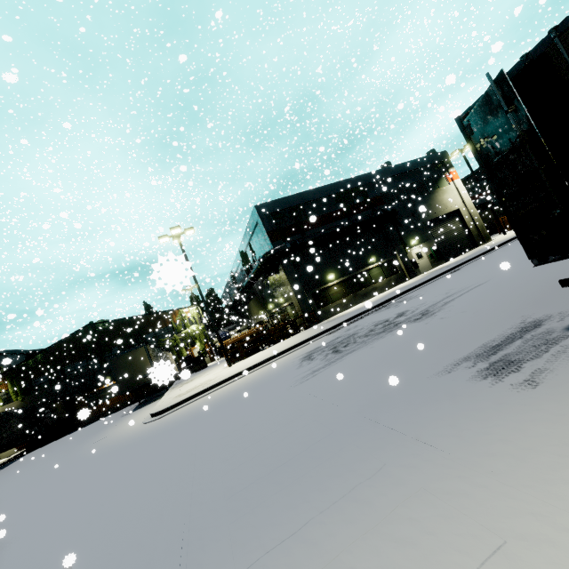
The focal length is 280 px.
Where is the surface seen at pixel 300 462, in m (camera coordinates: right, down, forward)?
(0.23, 2.61, 4.17)

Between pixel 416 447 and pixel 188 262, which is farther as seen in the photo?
pixel 416 447

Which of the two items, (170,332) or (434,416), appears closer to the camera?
(434,416)

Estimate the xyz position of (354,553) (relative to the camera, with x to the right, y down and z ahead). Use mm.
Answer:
(590, 2273, 2404)

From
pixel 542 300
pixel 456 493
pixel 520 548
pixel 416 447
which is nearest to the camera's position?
pixel 520 548

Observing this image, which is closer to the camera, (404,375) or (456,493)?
(456,493)

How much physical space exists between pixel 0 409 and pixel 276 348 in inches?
1302

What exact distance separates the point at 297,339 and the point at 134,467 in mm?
11451

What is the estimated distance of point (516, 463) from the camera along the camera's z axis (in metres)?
2.60

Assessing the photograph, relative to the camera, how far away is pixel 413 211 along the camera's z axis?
2839cm

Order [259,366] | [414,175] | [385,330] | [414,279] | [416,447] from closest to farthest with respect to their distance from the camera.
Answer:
[416,447] < [385,330] < [259,366] < [414,279] < [414,175]

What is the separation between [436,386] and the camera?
4.64 metres

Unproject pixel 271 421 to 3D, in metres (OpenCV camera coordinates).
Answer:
(-0.29, 3.06, 6.33)

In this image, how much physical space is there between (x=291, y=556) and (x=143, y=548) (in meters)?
2.45

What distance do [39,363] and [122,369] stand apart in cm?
1940

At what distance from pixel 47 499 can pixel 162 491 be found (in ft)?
18.7

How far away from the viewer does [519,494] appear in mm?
2283

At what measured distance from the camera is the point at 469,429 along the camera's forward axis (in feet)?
10.8

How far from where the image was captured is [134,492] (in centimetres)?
579

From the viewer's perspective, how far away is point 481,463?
108 inches

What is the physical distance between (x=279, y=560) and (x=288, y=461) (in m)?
1.68

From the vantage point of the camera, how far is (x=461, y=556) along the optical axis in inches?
79.9

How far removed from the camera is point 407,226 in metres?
27.8
